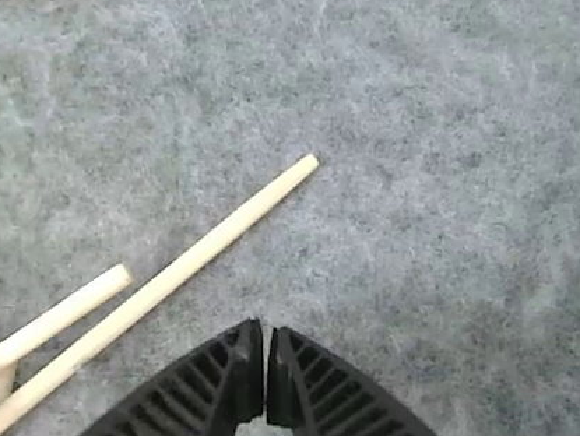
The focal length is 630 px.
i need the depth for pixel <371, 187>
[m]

In camera coordinates, pixel <371, 187> has a depth of 0.167 m.

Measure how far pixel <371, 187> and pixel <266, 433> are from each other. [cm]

The distance separating pixel <371, 187> and pixel <266, 433> is roughly 6.8 cm.

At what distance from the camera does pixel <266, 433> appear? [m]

In camera coordinates, pixel <266, 433> has a depth of 0.149 m.

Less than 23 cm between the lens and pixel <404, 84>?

Yes.

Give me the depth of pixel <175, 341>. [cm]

Pixel <175, 341> has a depth from the camera of 16.1 cm.

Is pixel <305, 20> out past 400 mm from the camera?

No.

